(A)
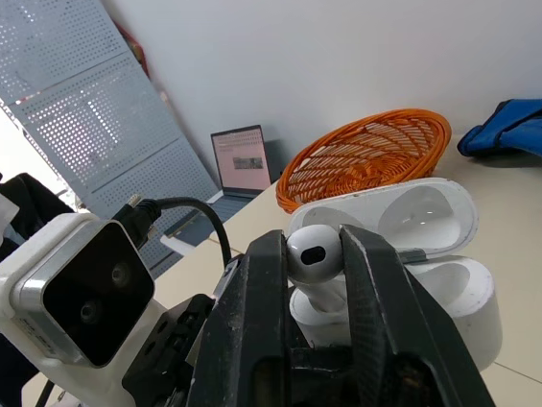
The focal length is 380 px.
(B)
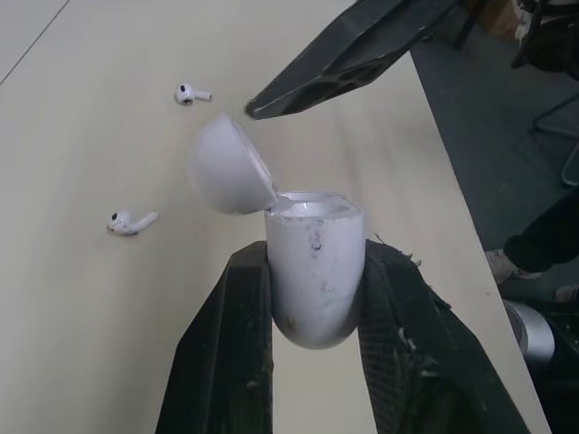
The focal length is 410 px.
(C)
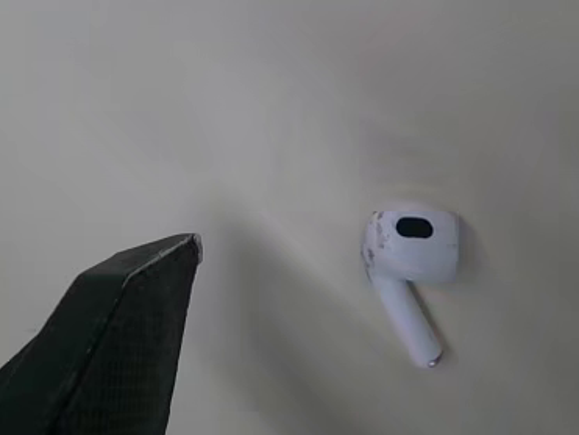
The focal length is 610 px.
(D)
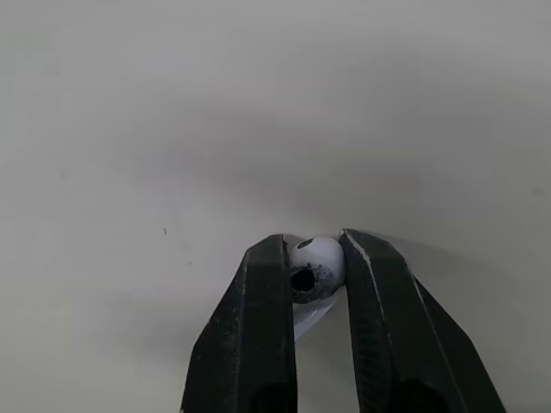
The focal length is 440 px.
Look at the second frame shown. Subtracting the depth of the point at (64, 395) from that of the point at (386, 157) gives seventeen centimetres.
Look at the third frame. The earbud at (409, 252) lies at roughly twelve centimetres from the camera.
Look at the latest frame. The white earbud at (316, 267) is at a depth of nine centimetres.
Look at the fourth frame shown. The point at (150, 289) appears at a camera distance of eleven centimetres.
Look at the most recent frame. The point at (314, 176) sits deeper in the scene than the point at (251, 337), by four centimetres.
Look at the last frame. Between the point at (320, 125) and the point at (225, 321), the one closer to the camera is the point at (225, 321).
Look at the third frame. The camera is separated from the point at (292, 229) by twelve centimetres.
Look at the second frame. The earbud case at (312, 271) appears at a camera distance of eight centimetres.
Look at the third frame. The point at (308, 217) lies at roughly twelve centimetres from the camera.
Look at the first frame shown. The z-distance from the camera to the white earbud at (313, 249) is nine centimetres.
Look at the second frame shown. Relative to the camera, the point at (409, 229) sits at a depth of twenty-nine centimetres.
